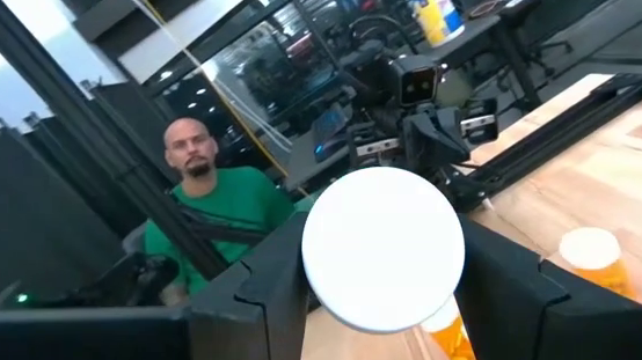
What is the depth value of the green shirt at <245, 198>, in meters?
1.398 meters
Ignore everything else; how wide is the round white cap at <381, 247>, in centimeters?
3.5 centimeters
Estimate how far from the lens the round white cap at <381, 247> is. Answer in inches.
3.2 inches
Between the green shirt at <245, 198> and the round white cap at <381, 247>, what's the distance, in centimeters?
137.8 centimeters
